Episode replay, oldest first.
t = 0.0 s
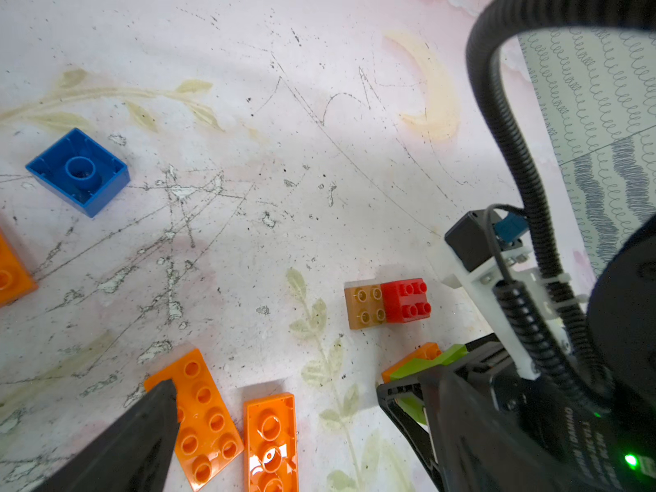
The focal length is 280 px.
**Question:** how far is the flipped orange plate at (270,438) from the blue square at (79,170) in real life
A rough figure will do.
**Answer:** 19 centimetres.

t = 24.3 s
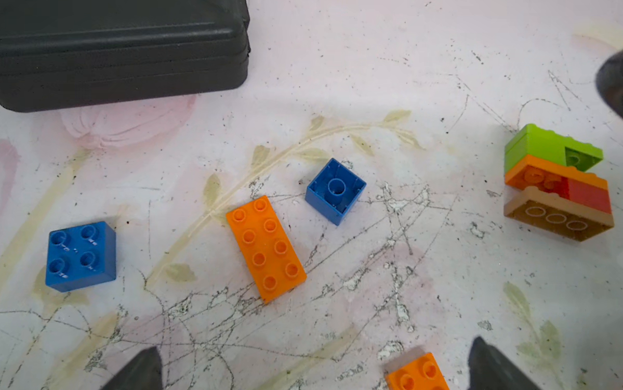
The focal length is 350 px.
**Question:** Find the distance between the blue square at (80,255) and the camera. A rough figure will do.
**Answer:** 21 centimetres.

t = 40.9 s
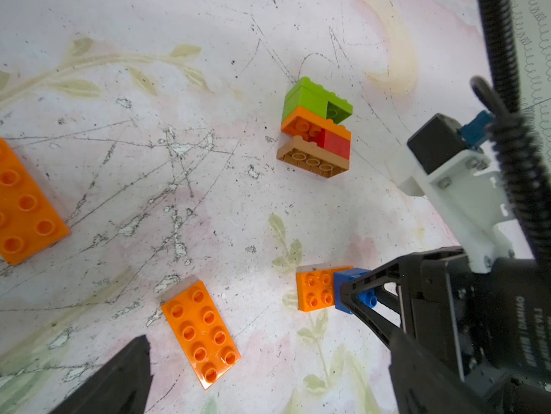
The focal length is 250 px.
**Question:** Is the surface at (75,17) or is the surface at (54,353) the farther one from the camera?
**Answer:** The surface at (75,17).

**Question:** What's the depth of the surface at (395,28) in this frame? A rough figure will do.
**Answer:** 38 centimetres.

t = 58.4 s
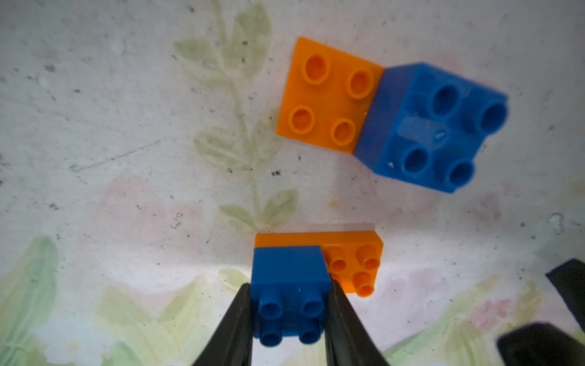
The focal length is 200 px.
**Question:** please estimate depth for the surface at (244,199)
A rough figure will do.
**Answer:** 10 centimetres.

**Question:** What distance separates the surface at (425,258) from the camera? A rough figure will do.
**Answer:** 12 centimetres.

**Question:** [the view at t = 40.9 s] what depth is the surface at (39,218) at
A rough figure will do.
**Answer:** 15 centimetres.

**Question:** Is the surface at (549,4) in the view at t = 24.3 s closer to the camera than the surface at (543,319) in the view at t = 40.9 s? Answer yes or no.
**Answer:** No.

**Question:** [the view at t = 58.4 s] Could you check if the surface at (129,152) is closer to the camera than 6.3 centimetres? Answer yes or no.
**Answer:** No.

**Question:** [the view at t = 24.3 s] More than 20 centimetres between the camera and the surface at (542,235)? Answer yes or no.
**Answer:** Yes.

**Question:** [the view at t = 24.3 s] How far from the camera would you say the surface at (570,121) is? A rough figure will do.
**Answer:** 33 centimetres.

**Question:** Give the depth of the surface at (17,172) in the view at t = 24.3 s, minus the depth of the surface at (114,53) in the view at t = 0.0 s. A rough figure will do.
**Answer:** 7 centimetres.

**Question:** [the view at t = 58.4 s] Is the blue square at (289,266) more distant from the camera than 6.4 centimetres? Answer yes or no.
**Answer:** Yes.

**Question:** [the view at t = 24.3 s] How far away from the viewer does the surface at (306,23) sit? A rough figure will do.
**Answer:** 35 centimetres.

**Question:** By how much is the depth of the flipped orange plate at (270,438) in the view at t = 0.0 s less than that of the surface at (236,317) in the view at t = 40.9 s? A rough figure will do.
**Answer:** 3 centimetres.

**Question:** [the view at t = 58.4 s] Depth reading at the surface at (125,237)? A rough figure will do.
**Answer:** 10 centimetres.

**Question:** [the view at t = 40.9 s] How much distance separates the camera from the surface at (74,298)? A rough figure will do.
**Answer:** 16 centimetres.

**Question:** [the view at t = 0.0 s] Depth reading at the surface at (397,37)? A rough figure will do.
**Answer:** 36 centimetres.

